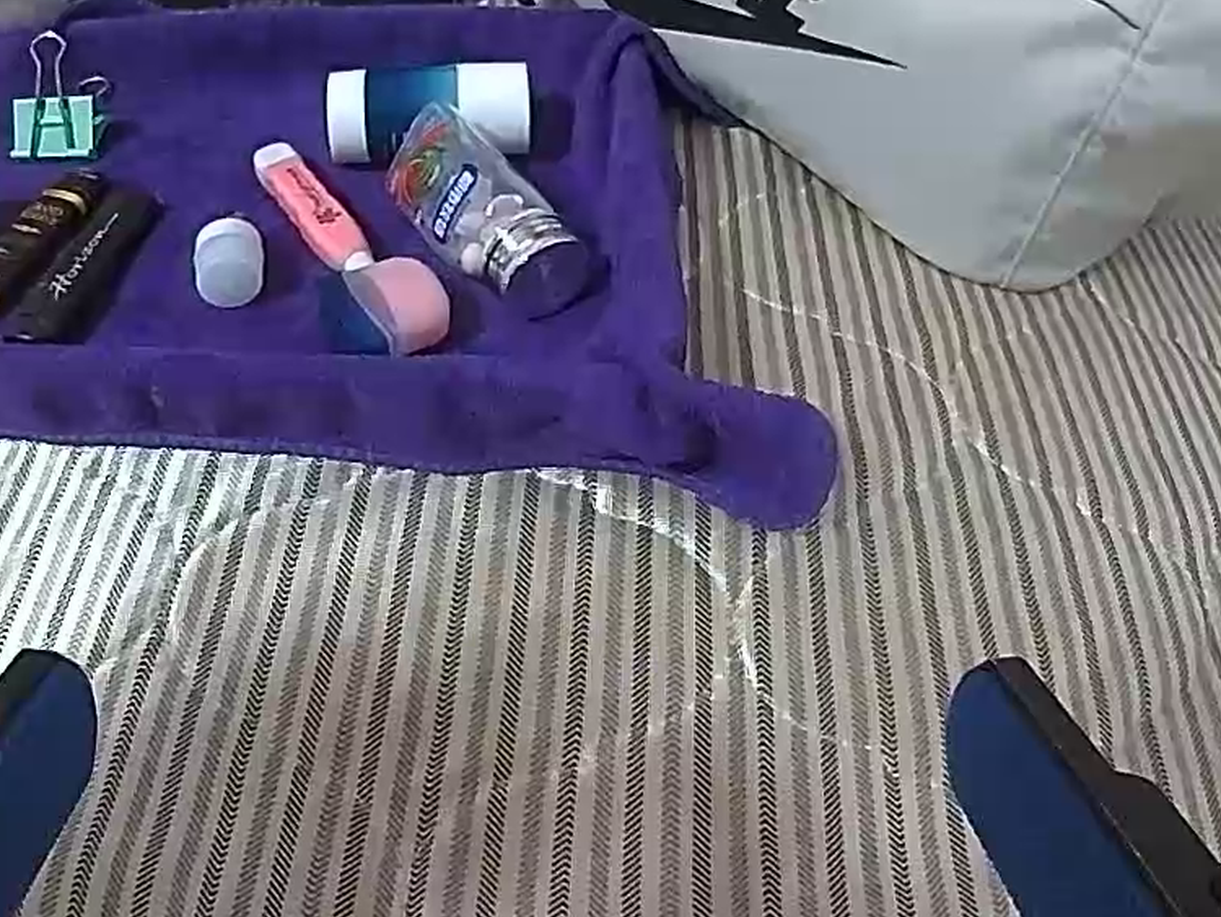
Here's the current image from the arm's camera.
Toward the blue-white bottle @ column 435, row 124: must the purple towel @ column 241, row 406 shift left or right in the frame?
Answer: right
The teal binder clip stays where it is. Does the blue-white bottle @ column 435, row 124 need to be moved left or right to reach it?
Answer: left
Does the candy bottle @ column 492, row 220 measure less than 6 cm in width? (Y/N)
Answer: Y
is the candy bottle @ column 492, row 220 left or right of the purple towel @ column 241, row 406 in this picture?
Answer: right
